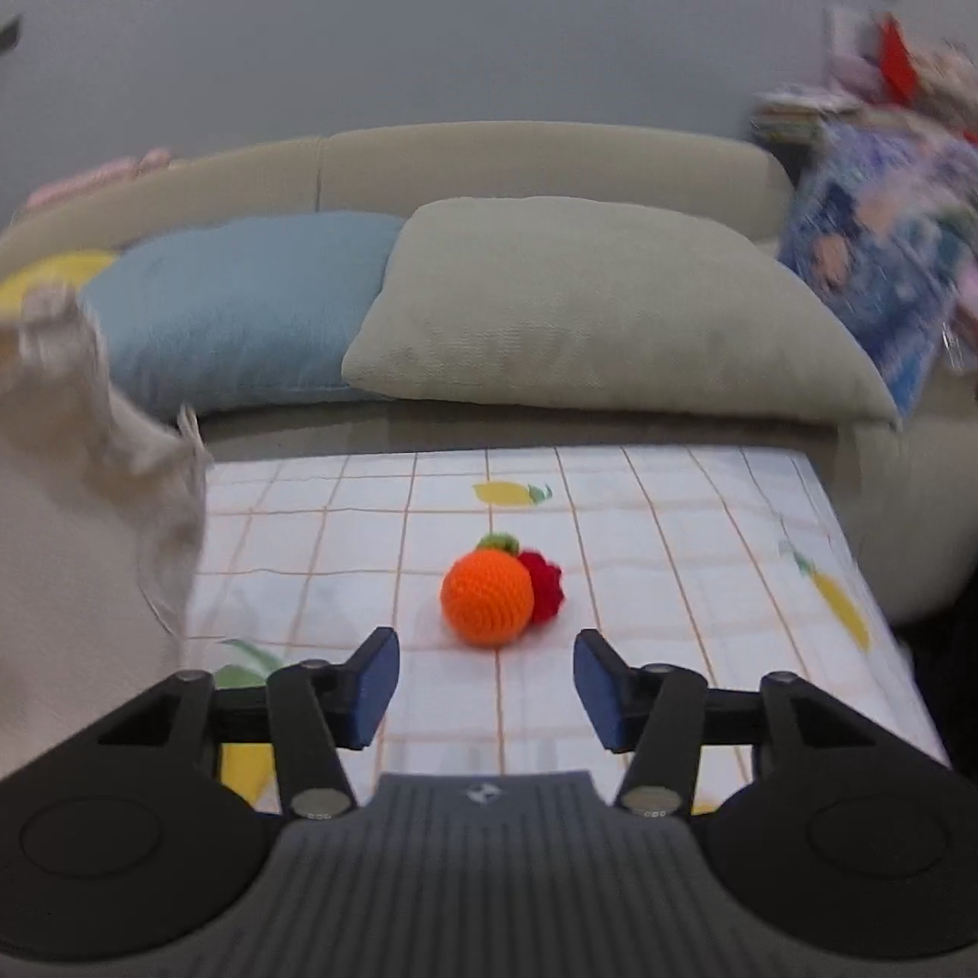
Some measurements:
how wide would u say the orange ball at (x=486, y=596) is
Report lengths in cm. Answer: 4.2 cm
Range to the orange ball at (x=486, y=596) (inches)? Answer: 9.6 in
